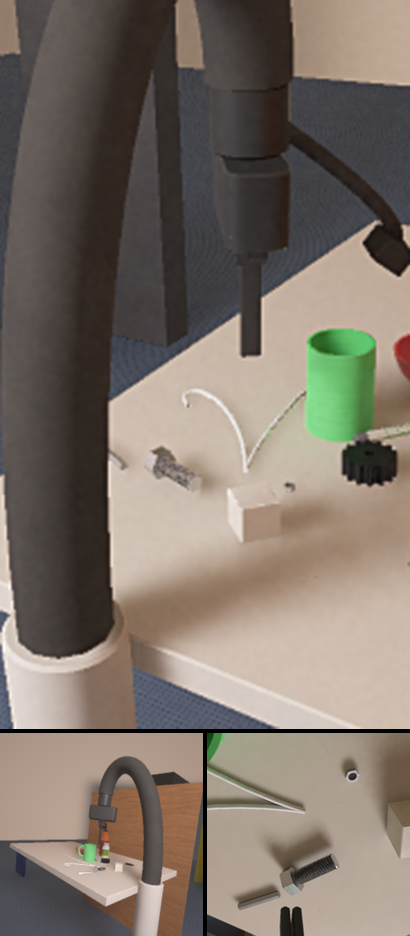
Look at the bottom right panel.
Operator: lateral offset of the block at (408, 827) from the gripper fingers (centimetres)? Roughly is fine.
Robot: About 9 cm right.
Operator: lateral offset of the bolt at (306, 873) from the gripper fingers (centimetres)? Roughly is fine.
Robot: About 2 cm right.
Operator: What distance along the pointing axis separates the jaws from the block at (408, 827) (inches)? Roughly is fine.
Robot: About 3 in, forward only.
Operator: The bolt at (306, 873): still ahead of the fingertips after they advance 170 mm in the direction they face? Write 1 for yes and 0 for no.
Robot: 0
